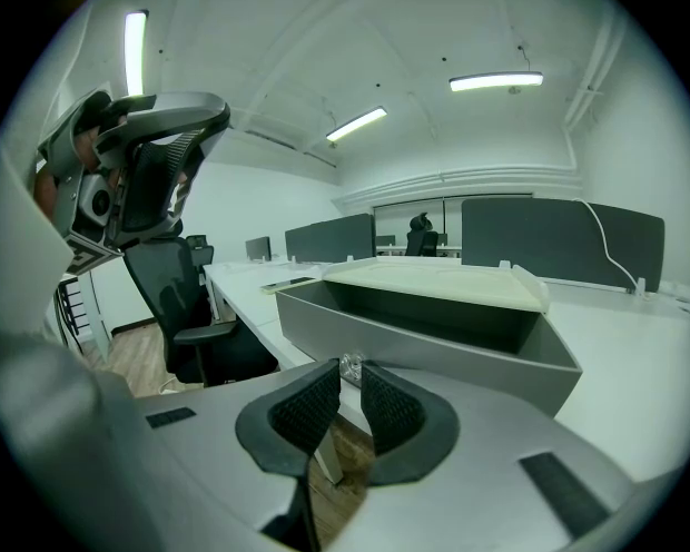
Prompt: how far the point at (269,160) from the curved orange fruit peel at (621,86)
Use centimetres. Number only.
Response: not in this picture

Prompt: distance from the point at (314,268) to the dark office chair at (201,312)? Use centimetres. Number only.
Response: 73.0

